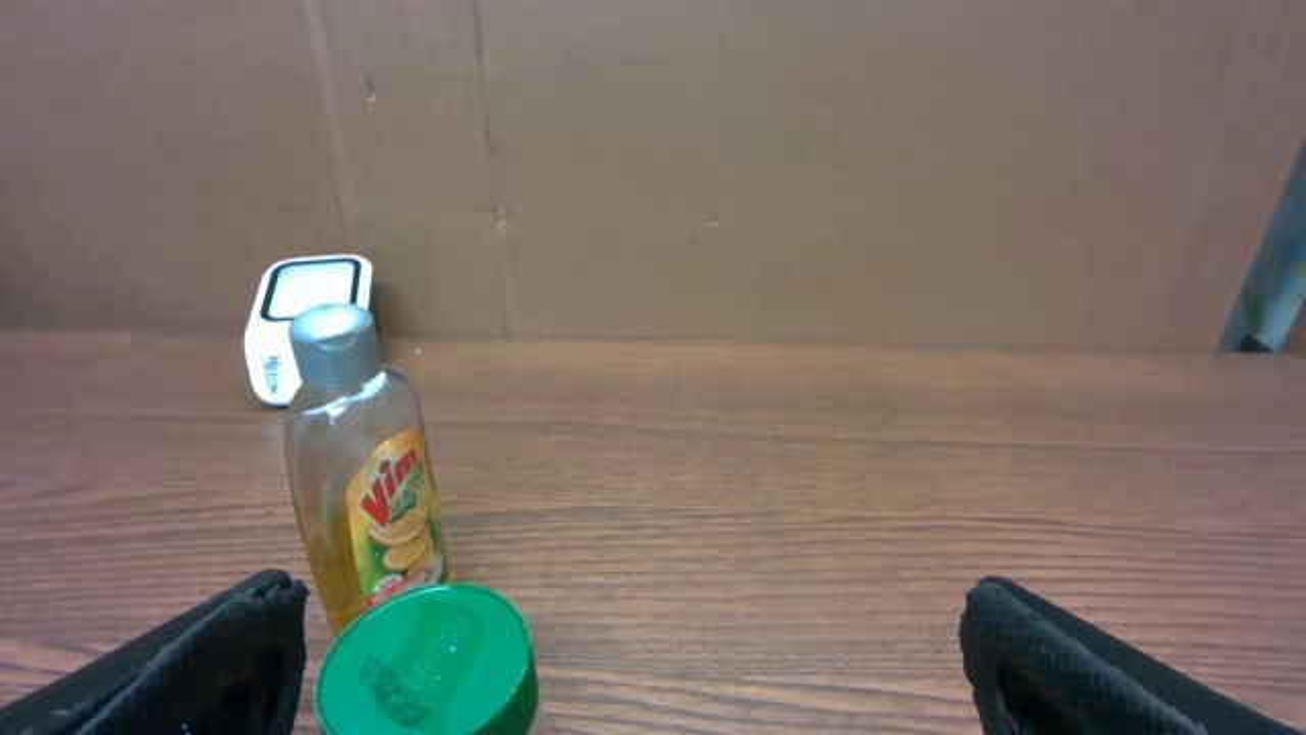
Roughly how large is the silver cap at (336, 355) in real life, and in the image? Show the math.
Actual size ≈ 3.2 cm
Edges: (329, 304), (341, 385)
Apparent size = √((341 - 329)² + (385 - 304)²) = 82 px
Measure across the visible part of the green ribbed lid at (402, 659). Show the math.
Actual size ≈ 6.5 cm
Edges: (327, 659), (533, 659)
Apparent size = 533 - 327 = 206 px
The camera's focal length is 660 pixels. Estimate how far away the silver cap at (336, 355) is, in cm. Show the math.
Depth = focal length × actual size / apparent size = 660 × 3.2 / 82 = 25.8 cm
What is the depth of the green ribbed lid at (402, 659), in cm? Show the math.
Depth = focal length × actual size / apparent size = 660 × 6.5 / 206 = 20.8 cm
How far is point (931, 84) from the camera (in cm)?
52.0
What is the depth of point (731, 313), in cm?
62.2
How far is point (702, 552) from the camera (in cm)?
37.2
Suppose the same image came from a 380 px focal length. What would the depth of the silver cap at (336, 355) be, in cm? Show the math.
Depth = focal length × actual size / apparent size = 380 × 3.2 / 82 = 14.8 cm
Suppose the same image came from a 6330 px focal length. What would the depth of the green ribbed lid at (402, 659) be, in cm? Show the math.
Depth = focal length × actual size / apparent size = 6330 × 6.5 / 206 = 199.7 cm
